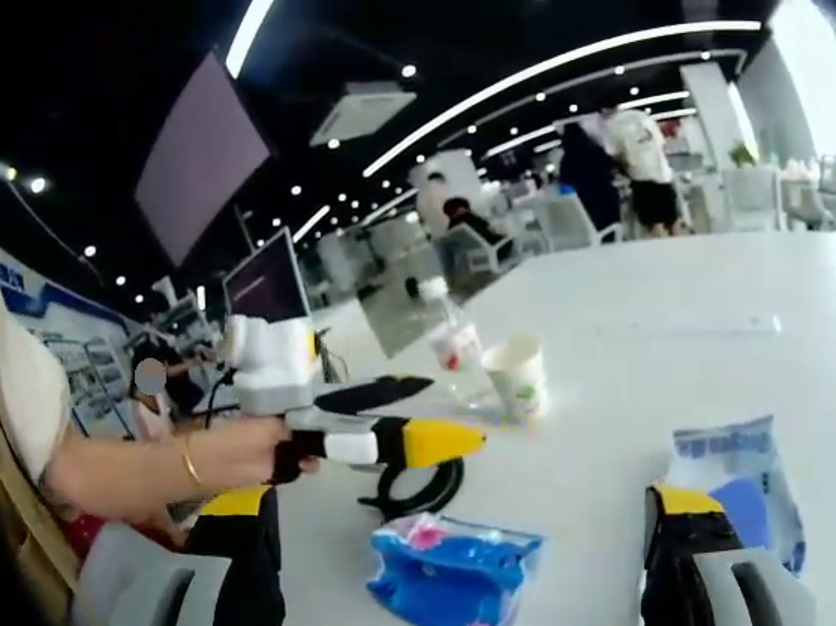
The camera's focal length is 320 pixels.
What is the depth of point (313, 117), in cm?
232.8
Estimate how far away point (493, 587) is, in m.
0.17
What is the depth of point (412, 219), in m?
4.82
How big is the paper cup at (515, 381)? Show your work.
Physical size: about 9.4 cm
Edges: (510, 339), (520, 419)
Size in the image = sqrt((520 - 510)^2 + (419 - 339)^2) = 81 px
